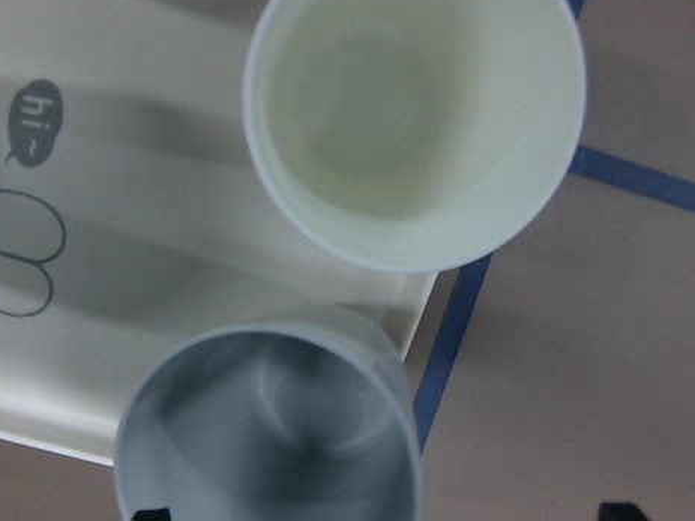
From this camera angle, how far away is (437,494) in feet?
0.875

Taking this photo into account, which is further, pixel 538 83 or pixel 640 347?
pixel 640 347

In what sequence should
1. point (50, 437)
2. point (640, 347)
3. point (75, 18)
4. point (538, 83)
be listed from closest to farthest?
point (538, 83)
point (75, 18)
point (50, 437)
point (640, 347)

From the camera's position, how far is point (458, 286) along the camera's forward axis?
252 millimetres

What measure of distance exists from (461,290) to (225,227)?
8.7 centimetres

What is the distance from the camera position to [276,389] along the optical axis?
24.2 centimetres

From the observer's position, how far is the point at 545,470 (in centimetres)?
27.1

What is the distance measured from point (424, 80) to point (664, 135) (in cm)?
9.3

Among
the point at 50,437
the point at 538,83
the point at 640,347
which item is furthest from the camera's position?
the point at 640,347

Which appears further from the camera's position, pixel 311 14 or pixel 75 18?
pixel 75 18

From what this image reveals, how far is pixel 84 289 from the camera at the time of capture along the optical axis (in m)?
0.233

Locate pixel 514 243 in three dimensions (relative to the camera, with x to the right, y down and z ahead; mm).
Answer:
(59, -6, 250)

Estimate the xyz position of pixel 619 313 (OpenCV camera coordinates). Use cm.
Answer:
(10.1, 2.0, 26.1)

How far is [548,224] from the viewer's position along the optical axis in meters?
0.250

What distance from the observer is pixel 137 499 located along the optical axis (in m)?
0.181

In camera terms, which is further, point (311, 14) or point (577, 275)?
point (577, 275)

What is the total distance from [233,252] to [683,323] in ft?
0.559

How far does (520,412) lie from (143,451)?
143 mm

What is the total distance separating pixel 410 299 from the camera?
24.9cm

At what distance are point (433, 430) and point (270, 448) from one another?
0.208 feet

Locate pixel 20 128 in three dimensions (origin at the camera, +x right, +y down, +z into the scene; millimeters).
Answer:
(-104, -42, 219)

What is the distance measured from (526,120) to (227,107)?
3.85 inches

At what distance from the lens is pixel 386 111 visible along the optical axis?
0.226m
